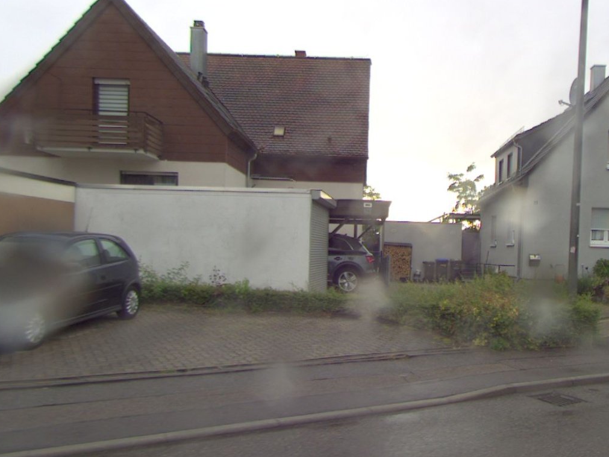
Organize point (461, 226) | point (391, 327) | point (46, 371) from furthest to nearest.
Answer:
point (461, 226), point (391, 327), point (46, 371)

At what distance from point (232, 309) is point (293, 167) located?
12283 millimetres

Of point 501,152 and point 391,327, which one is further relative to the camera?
point 501,152

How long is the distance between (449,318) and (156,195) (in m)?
6.96

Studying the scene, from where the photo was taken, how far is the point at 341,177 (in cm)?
2321

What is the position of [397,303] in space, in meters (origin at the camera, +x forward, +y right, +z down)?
(10.95, 1.76, 1.35)

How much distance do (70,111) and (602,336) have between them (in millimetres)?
15183

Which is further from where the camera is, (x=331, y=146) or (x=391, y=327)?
(x=331, y=146)

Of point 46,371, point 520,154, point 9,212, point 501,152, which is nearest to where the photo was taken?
point 46,371

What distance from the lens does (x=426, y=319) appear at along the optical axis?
9938 mm

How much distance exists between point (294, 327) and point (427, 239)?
59.5 ft

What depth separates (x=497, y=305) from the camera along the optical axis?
353 inches

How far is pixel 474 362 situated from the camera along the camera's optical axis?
25.4ft

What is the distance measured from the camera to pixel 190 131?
1924cm

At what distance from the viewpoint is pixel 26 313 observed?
26.2ft

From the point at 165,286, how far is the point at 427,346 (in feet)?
20.0

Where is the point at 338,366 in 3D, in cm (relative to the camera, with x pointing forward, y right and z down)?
(740, 44, 167)

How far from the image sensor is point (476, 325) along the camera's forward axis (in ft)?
29.2

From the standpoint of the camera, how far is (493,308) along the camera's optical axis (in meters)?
8.92

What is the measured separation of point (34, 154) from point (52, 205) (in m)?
7.67

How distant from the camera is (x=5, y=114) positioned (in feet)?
64.9

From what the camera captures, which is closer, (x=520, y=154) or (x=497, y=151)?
(x=520, y=154)

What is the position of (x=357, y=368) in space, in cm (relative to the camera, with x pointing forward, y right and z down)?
(709, 65, 163)
